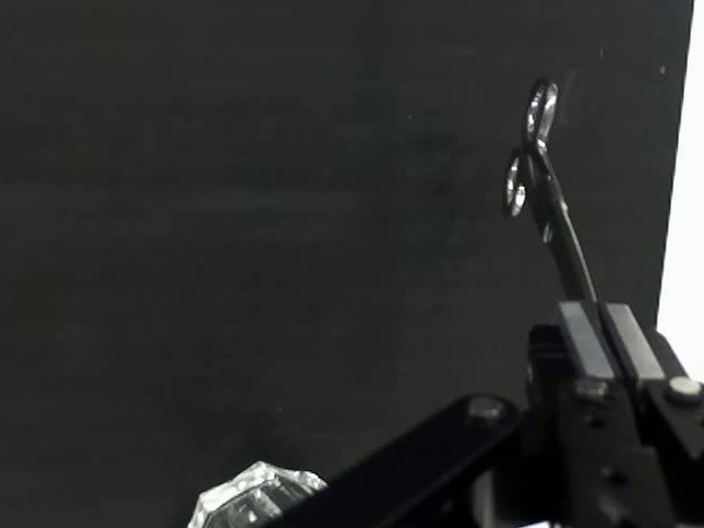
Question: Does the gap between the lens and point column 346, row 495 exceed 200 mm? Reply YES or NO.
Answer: NO.

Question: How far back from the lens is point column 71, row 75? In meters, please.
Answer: I'd say 0.230 m.

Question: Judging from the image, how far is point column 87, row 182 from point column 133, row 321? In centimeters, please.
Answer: The distance is about 4.7 cm.

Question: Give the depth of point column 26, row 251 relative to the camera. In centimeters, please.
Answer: The camera is 23.6 cm from point column 26, row 251.

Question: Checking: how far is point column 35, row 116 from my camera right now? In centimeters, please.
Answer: Estimated at 22.8 cm.

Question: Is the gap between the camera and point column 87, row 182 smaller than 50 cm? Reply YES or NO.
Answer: YES.

